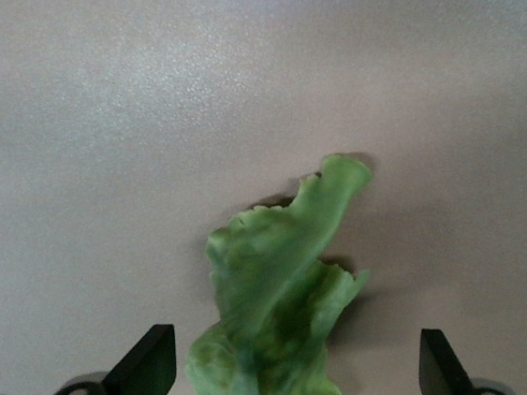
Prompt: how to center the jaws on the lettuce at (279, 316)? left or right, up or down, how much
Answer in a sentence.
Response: Getting the TCP in line with the lettuce at (279, 316) takes 0.006 metres left and 0.018 metres up.

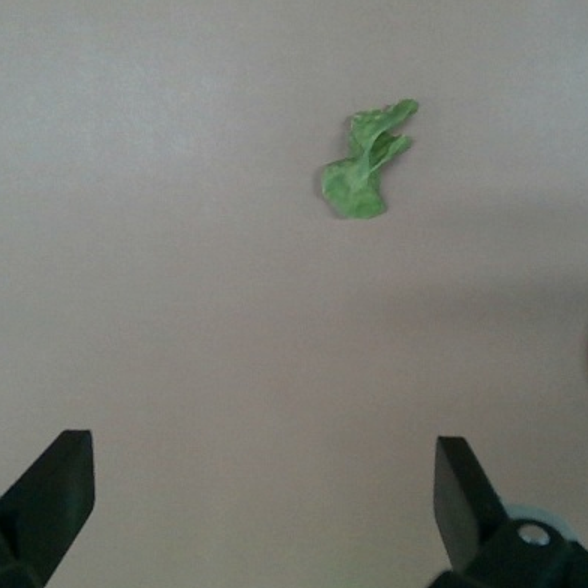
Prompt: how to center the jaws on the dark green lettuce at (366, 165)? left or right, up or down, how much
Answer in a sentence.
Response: Getting the TCP in line with the dark green lettuce at (366, 165) takes 0.073 metres right and 0.104 metres up.

